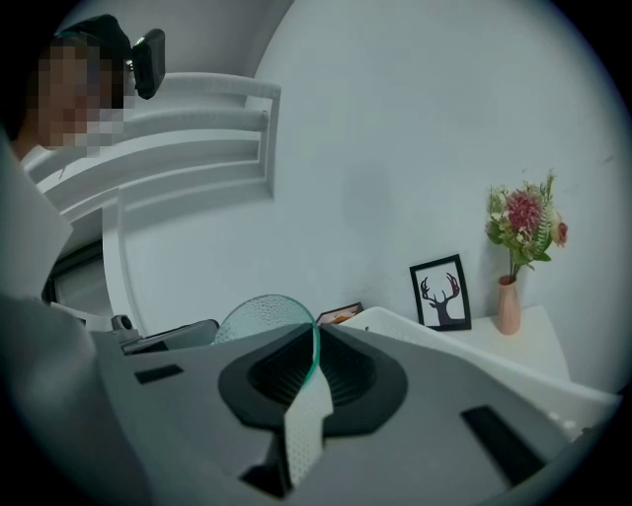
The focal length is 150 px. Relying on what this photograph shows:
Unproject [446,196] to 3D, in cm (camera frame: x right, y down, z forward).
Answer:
(32.7, -13.5, 29.4)

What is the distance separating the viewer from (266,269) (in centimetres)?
81.1

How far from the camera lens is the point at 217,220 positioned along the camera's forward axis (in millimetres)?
736

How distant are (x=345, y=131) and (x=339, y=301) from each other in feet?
2.49

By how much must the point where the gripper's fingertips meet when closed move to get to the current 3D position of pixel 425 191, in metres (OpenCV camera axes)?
(0.294, -0.209, 0.225)

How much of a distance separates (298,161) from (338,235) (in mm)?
412

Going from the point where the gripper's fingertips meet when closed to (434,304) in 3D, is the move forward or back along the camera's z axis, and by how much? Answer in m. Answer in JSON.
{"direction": "forward", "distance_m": 0.244}

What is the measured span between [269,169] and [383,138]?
0.77 m

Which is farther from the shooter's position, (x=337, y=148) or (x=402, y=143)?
(x=337, y=148)

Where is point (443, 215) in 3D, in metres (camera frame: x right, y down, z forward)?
(0.329, -0.088, 0.314)

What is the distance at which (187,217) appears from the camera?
2.109ft

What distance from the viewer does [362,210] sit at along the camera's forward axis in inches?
19.69

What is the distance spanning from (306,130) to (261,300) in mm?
718

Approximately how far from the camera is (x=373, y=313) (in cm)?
24.2

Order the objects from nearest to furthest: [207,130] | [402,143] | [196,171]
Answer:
1. [402,143]
2. [207,130]
3. [196,171]

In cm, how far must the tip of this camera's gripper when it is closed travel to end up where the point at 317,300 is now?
86.6

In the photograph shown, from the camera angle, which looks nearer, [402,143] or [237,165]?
[402,143]

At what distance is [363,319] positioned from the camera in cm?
24.4

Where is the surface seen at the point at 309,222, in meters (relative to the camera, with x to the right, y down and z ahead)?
(-0.039, -0.136, 0.748)

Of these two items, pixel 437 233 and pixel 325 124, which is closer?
pixel 437 233

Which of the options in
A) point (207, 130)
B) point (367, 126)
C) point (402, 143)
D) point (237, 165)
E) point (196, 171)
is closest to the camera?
point (402, 143)

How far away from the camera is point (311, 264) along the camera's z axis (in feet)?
2.78

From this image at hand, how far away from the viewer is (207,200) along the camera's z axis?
0.73 metres

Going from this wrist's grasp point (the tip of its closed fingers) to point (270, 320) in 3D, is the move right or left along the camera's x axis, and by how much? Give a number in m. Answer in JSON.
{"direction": "left", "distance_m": 0.035}

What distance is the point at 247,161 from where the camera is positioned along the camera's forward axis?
940 millimetres

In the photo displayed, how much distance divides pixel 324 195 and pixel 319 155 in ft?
0.55

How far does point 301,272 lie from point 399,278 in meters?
0.60
